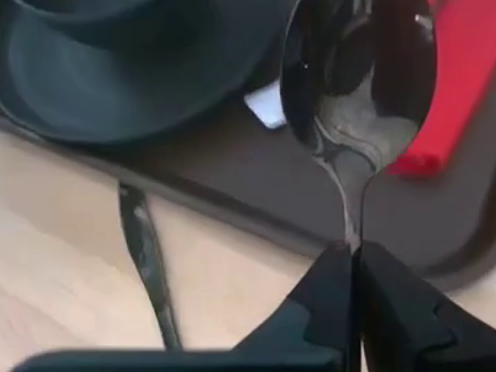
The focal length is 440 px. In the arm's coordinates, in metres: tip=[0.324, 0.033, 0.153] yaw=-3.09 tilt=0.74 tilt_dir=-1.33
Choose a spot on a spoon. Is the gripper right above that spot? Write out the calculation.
Spoon: at (360, 70)
Spot straight below the gripper: (376, 328)
Gap right in the image ≈ 0.005 m, after correcting for the viewing angle (in raw pixels, the point is left of the landing spot)
Gap up in the image ≈ 0.049 m
Image right, in the arm's axes = (cos(yaw), sin(yaw)) = (cos(-3.09), sin(-3.09)) = (-0.999, -0.052)
Image up, in the arm's axes = (-sin(yaw), cos(yaw)) = (0.052, -0.999)
Move = gap right * image right + gap up * image up = 0.005 * (-0.999, -0.052) + 0.049 * (0.052, -0.999) = (-0.002, -0.049) m
Target = tip + move = (0.324, 0.033) + (-0.002, -0.049) = (0.322, -0.016) m
Distance to move = sqrt((-0.002)^2 + (-0.049)^2) = 0.049 m
Lined up (within 0.02 m)? 0.049 >= 0.02, so no
